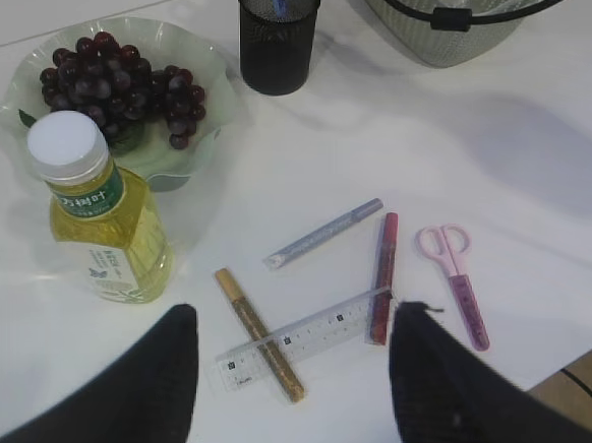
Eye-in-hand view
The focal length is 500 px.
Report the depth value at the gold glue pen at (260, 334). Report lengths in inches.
It's 17.1 inches away.
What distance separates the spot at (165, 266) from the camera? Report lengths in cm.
I'd estimate 43.7 centimeters.
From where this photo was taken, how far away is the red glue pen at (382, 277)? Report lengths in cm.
The depth is 46.4 centimeters.
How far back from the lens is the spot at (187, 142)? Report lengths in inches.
It's 20.1 inches away.
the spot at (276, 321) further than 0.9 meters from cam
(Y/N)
N.
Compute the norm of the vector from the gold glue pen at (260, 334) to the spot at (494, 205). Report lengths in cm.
Around 27.2 centimeters.
